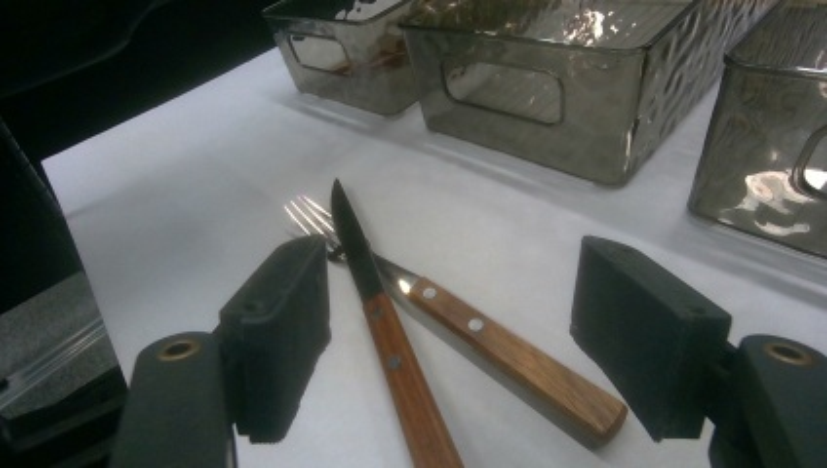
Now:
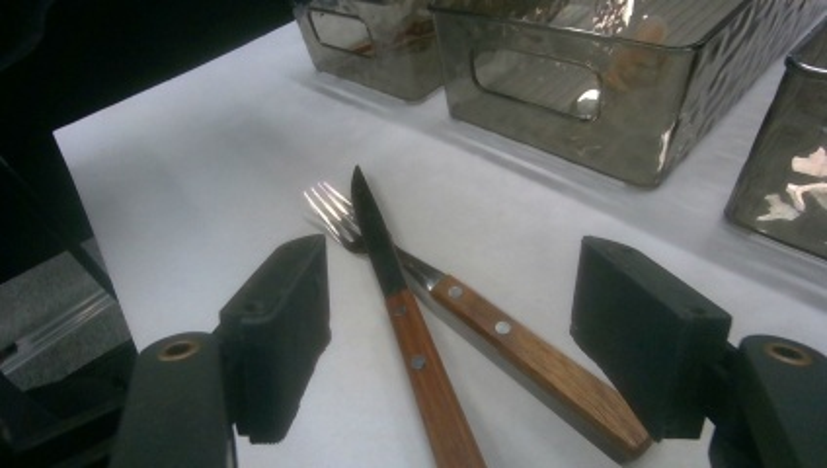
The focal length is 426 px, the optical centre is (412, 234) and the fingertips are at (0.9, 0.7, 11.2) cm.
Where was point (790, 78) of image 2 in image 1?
[731, 74]
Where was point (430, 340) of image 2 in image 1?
[406, 340]
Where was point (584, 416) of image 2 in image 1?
[554, 404]
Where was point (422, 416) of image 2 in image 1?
[398, 414]
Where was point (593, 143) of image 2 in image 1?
[563, 146]
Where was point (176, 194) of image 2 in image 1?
[164, 214]
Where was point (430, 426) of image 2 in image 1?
[406, 423]
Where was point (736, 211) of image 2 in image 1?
[698, 204]
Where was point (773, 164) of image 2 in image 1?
[727, 157]
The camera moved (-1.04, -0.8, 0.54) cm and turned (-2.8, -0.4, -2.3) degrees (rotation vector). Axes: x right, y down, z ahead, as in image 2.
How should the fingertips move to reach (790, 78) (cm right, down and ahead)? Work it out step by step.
Match in image 1: (731, 74)
Lens distortion: small
Corrected for the turn = (731, 74) rotated by (2.8, 0.4, 2.3) degrees = (749, 62)
Disparity in x = 749 - 790 = -41 px
Pixels from centre = 749 - 412 = 337 px
Depth = (focal length * move right - pixels from centre * move ahead) / disparity = (426 * (-1.04) - 337 * 0.54) / (-41) = (-443.04 - 181.98) / (-41) = -625.02 / (-41) = 15.2 cm
Right of the camera = (x - centre x) * depth / focal length = (790 - 412) * 15.2 / 426 = 13.5 cm
Down from the camera = (y - centre y) * depth / focal length = (78 - 234) * 15.2 / 426 = -5.6 cm
From the fingertips = (right, down, depth) - fingertips = (13.5, -5.6, 15.2) - (0.9, 0.7, 11.2) = (12.6, -6.3, 4.0) cm
Between the fingers? no
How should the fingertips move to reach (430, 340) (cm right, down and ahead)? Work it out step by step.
Match in image 1: (406, 340)
Lens distortion: small
Corrected for the turn = (406, 340) rotated by (2.8, 0.4, 2.3) degrees = (405, 318)
Disparity in x = 405 - 430 = -25 px
Pixels from centre = 405 - 412 = -7 px
Depth = (focal length * move right - pixels from centre * move ahead) / disparity = (426 * (-1.04) - (-7) * 0.54) / (-25) = (-443.04 - (-3.78)) / (-25) = -439.26 / (-25) = 17.6 cm
Right of the camera = (x - centre x) * depth / focal length = (430 - 412) * 17.6 / 426 = 0.7 cm
Down from the camera = (y - centre y) * depth / focal length = (340 - 234) * 17.6 / 426 = 4.4 cm
From the fingertips = (right, down, depth) - fingertips = (0.7, 4.4, 17.6) - (0.9, 0.7, 11.2) = (-0.2, 3.7, 6.4) cm
Between the fingers? no
